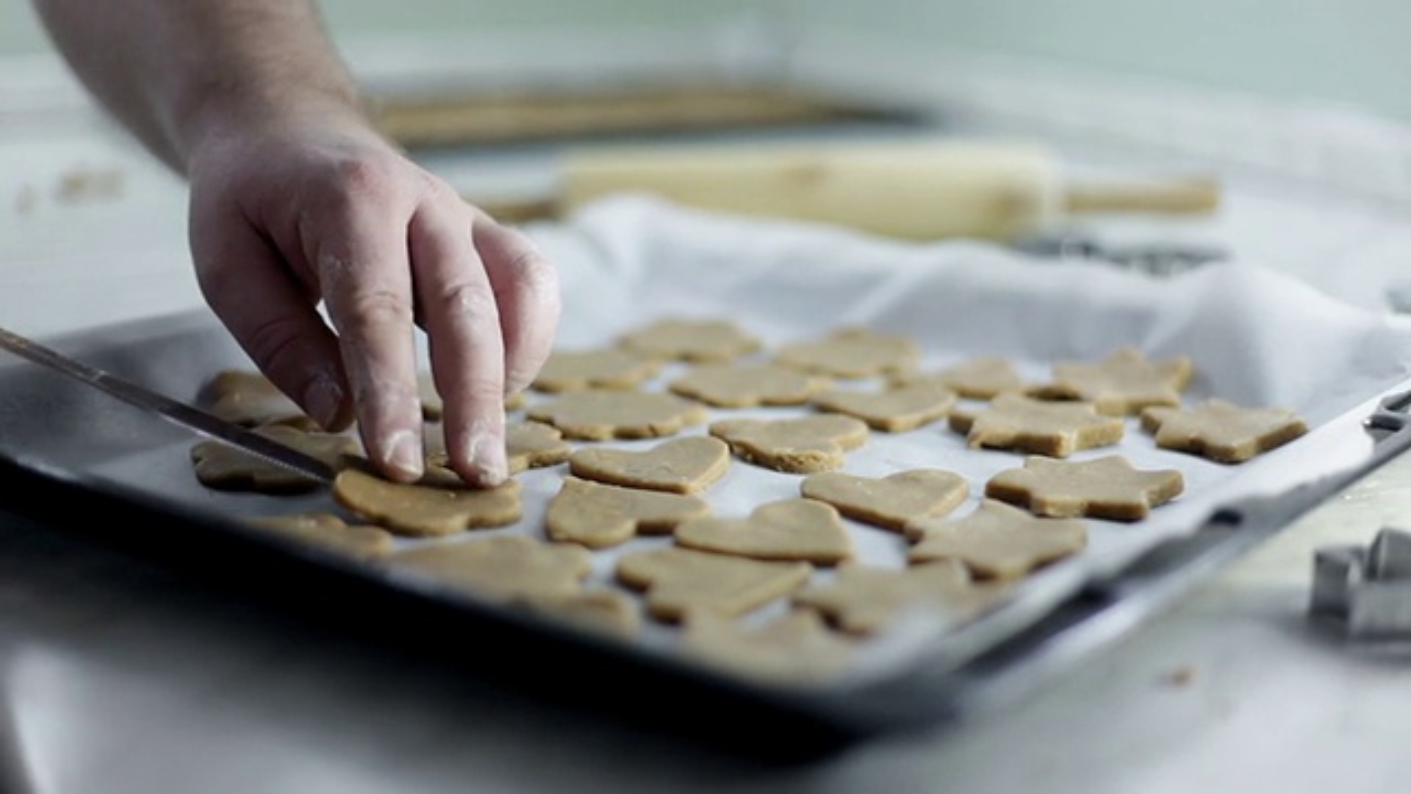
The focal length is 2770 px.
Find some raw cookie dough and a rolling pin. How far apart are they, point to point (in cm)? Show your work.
Raw cookie dough: at (898, 596), depth ≈ 79.0 cm
Rolling pin: at (856, 186), depth ≈ 134.2 cm
Difference in the image plane ≈ 16.0 cm
Depth difference = 134.2 - 79.0 = 55.2 cm
Distance = √(difference in the image plane² + depth difference²) = √(16.0² + 55.2²) = 57.5 cm
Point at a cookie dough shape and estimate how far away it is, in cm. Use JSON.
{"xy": [1085, 488], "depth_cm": 90.7}
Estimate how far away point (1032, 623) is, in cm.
73.1
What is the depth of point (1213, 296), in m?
1.08
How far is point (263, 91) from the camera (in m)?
0.98
